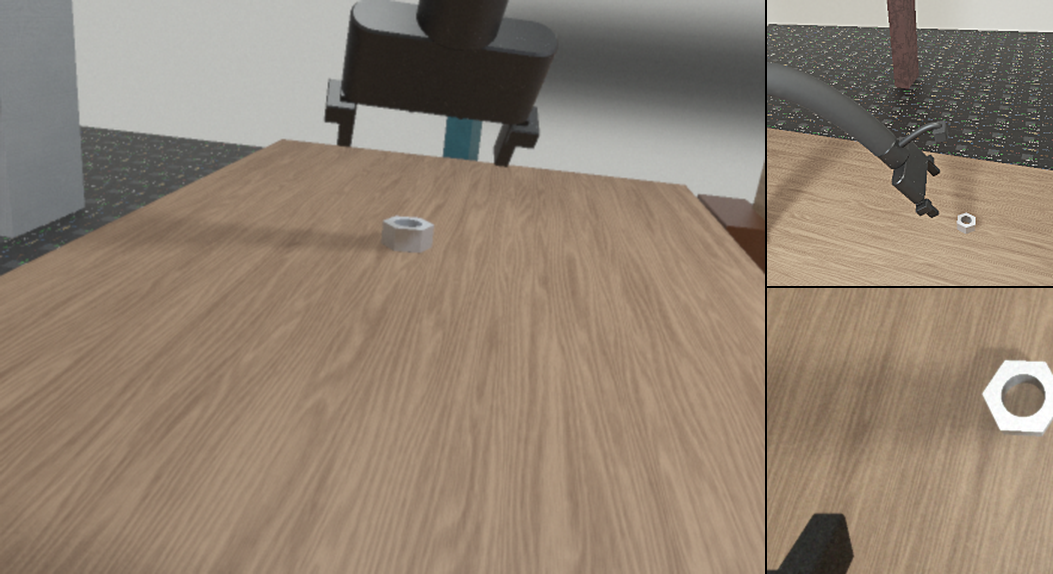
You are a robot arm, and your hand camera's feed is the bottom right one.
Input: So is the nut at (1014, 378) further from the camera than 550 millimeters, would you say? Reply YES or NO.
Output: NO
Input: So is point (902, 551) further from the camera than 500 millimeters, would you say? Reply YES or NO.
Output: NO
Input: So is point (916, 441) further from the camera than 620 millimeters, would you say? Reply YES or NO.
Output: NO
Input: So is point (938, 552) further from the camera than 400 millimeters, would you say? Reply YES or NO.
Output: NO
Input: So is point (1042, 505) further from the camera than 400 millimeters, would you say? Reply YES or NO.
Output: NO
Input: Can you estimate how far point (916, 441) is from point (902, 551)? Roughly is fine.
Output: Roughly 6 centimeters.
